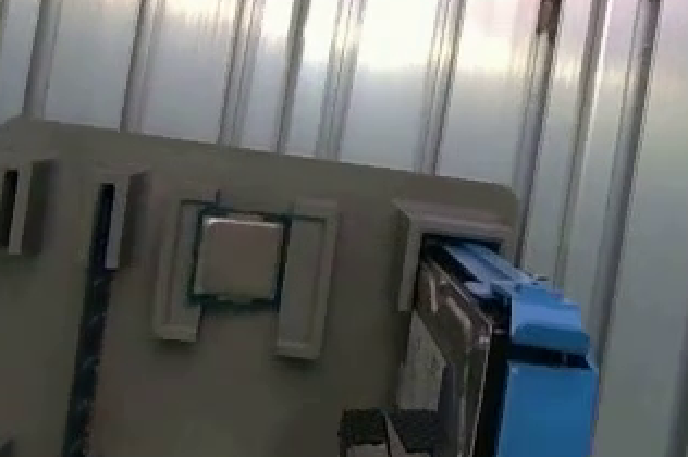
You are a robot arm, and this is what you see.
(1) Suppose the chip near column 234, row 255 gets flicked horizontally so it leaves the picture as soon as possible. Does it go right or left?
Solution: left
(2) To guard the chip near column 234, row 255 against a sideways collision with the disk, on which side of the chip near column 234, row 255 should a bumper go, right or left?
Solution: right
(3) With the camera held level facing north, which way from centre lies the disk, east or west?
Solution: east
